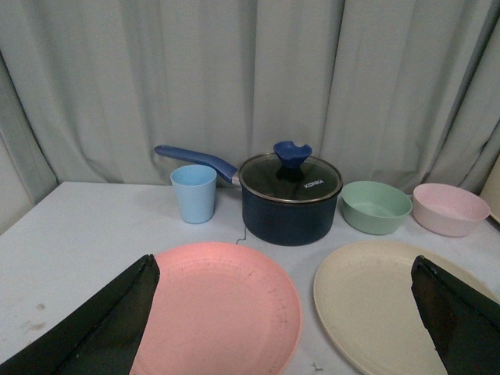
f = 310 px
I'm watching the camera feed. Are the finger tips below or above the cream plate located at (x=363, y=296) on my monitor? above
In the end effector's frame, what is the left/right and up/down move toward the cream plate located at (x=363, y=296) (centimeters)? right by 14.0 cm and down by 25.2 cm
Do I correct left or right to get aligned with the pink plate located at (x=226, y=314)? left
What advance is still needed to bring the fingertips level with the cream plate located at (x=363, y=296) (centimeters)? 20.6 cm
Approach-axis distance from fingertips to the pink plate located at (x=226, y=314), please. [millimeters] 181 mm
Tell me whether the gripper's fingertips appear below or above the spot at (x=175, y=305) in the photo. above
